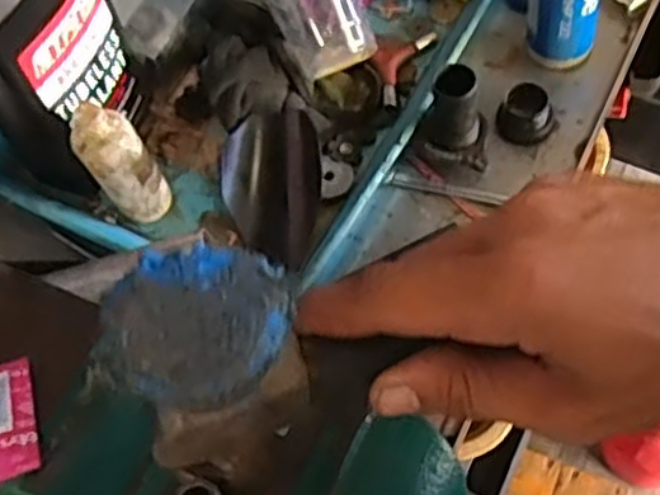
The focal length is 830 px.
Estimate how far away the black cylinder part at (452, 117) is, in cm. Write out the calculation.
Edge pixels: (455, 62), (455, 162)
Real size ≈ 7.3 cm
Apparent size = 162 − 62 = 100 px
Depth = focal length × real size ÷ apparent size = 830 × 7.3 ÷ 100 = 60.6 cm
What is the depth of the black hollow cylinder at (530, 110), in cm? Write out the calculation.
Edge pixels: (525, 82), (525, 146)
Real size ≈ 4.9 cm
Apparent size = 146 − 82 = 64 px
Depth = focal length × real size ÷ apparent size = 830 × 4.9 ÷ 64 = 63.5 cm
